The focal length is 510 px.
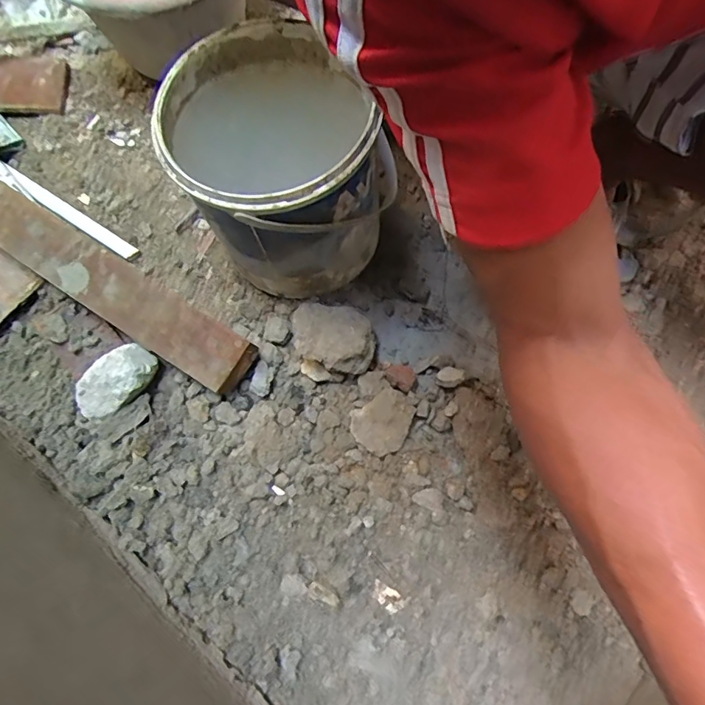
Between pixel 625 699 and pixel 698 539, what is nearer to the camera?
pixel 698 539

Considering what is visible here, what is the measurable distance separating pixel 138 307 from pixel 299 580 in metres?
0.300

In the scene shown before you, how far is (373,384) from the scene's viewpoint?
0.511 m

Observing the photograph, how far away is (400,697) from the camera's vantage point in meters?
0.447

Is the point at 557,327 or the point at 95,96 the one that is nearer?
the point at 557,327

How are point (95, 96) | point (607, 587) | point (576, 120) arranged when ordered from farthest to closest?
point (95, 96) → point (607, 587) → point (576, 120)

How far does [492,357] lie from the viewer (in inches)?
21.02

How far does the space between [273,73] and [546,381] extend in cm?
37.2

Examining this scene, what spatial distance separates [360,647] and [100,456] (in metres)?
0.299

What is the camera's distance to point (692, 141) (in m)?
0.368

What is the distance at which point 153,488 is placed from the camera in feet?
1.550

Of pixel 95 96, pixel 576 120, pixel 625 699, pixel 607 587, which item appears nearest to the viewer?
pixel 576 120

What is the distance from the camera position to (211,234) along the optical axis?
565 mm

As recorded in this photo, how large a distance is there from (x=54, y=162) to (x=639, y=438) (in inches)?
25.60

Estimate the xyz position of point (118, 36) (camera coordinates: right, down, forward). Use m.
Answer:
(-0.240, -0.324, 0.521)

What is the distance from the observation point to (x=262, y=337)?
0.544 meters

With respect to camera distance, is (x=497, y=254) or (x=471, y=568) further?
(x=471, y=568)

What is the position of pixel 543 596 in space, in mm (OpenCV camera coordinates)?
(177, 225, 469)

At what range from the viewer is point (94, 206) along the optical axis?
57.9 centimetres

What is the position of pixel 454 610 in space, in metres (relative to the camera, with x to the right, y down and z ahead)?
(0.094, 0.238, 0.468)

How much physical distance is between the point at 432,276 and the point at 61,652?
1.507ft

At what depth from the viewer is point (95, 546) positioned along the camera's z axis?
437 millimetres

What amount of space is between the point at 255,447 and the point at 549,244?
34.8 centimetres
